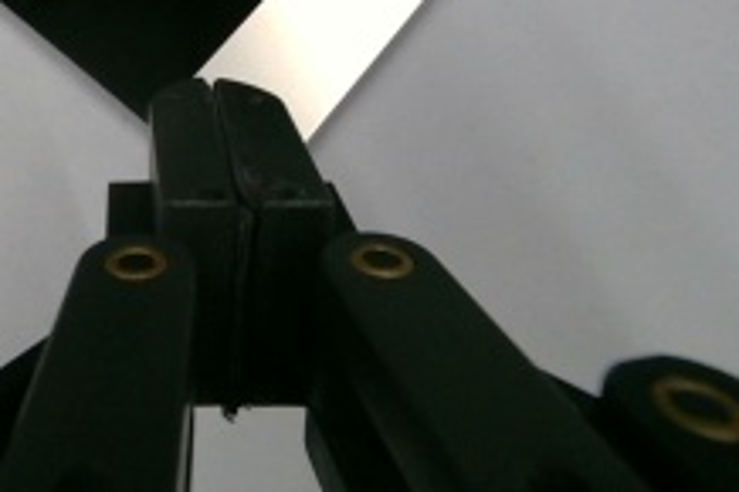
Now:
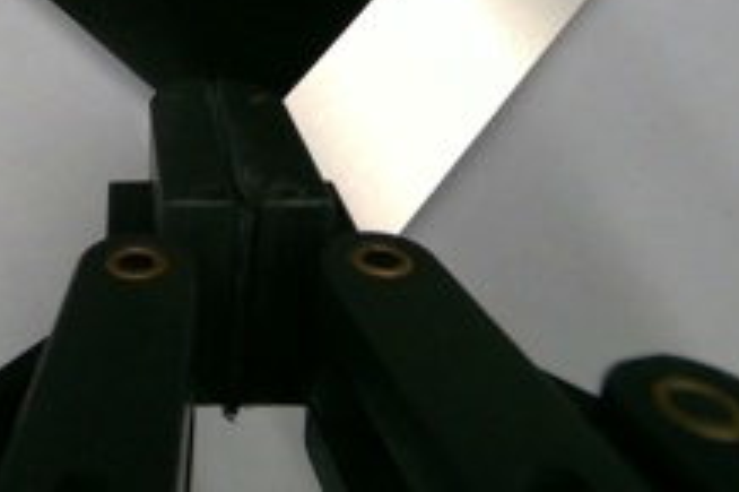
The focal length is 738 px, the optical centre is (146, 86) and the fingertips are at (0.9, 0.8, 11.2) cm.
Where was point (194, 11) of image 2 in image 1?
[127, 22]
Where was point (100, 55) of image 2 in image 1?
[55, 57]
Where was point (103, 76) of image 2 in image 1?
[59, 75]
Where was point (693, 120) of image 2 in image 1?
[508, 92]
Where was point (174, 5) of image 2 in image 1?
[112, 18]
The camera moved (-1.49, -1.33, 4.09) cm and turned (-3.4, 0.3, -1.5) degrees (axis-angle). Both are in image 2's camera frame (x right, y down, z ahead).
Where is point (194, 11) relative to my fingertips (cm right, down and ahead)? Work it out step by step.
Match in image 1: (127, 22)
Lens distortion: small
Corrected for the turn = (127, 22) rotated by (3.4, -0.3, 1.5) degrees = (125, -23)
Disparity in x = 125 - 194 = -69 px
Pixels from centre = 125 - 146 = -21 px
Depth = (focal length * move right - pixels from centre * move ahead) / disparity = (738 * (-1.49) - (-21) * 4.09) / (-69) = (-1099.62 - (-85.89)) / (-69) = -1013.73 / (-69) = 14.7 cm
Right of the camera = (x - centre x) * depth / focal length = (194 - 146) * 14.7 / 738 = 1.0 cm
Down from the camera = (y - centre y) * depth / focal length = (11 - 86) * 14.7 / 738 = -1.5 cm
Offset = (right, down, depth) - fingertips = (1.0, -1.5, 14.7) - (0.9, 0.8, 11.2) = (0.1, -2.3, 3.5) cm
Would closing now pinch that exact spot? no
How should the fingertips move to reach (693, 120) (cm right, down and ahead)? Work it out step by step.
Match in image 1: (508, 92)
Lens distortion: small
Corrected for the turn = (508, 92) rotated by (3.4, -0.3, 1.5) degrees = (504, 58)
Disparity in x = 504 - 693 = -189 px
Pixels from centre = 504 - 146 = 358 px
Depth = (focal length * move right - pixels from centre * move ahead) / disparity = (738 * (-1.49) - 358 * 4.09) / (-189) = (-1099.62 - 1464.22) / (-189) = -2563.84 / (-189) = 13.6 cm
Right of the camera = (x - centre x) * depth / focal length = (693 - 146) * 13.6 / 738 = 10.1 cm
Down from the camera = (y - centre y) * depth / focal length = (120 - 86) * 13.6 / 738 = 0.6 cm
Offset = (right, down, depth) - fingertips = (10.1, 0.6, 13.6) - (0.9, 0.8, 11.2) = (9.2, -0.2, 2.4) cm
Would closing now pinch that exact spot? no
